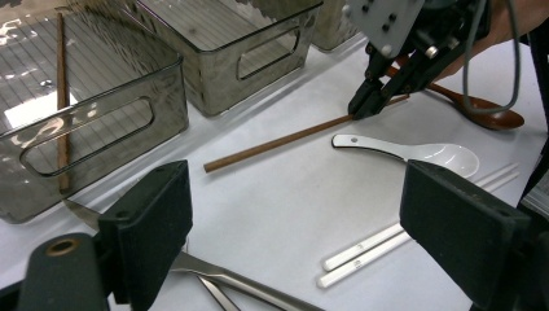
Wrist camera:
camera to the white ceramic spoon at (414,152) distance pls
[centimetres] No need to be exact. 27 centimetres.
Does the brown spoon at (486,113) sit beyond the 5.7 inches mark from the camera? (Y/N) Y.
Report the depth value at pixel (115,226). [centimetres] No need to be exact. 6 centimetres.
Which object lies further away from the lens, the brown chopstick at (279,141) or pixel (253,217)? The brown chopstick at (279,141).
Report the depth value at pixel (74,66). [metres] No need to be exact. 0.29 metres.
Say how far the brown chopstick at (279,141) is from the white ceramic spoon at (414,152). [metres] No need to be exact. 0.13 metres.
